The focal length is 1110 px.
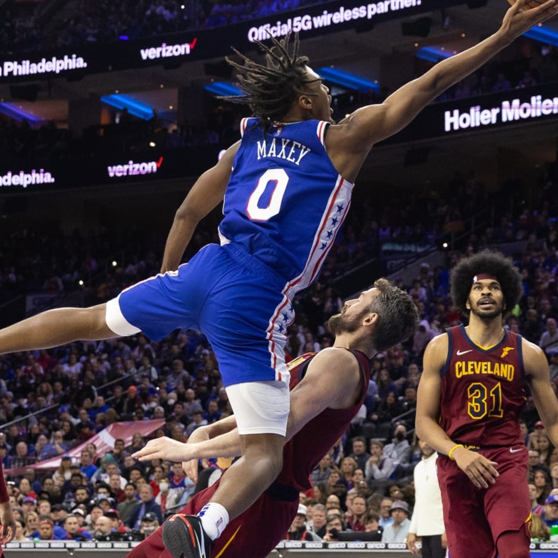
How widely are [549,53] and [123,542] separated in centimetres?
1687

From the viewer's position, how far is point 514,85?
2546cm

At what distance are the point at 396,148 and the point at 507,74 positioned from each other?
4091mm

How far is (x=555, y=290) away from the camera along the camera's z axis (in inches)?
811

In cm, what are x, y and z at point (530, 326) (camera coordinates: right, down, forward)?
(438, 82, 1936)

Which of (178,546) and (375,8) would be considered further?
(375,8)

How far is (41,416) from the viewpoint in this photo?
956 inches

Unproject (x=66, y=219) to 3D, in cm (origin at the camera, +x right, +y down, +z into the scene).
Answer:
(-680, -192, 3542)

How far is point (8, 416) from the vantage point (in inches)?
968

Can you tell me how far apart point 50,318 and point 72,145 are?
1090 inches

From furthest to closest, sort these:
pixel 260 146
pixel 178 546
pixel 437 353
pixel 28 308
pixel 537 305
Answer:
pixel 28 308 → pixel 537 305 → pixel 437 353 → pixel 260 146 → pixel 178 546

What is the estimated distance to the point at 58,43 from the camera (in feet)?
107

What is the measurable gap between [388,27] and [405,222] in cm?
501

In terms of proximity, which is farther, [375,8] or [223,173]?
[375,8]

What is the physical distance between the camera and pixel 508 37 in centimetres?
529

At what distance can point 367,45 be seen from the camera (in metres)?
29.8

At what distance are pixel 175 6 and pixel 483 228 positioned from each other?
11373 mm

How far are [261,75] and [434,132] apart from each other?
2107 centimetres

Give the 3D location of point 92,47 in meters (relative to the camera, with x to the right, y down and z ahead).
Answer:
(-5.18, -6.43, 30.78)

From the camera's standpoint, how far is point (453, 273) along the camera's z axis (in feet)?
24.3

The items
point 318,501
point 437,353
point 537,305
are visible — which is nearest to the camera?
point 437,353

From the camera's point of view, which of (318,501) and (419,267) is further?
(419,267)

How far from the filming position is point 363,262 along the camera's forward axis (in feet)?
88.2
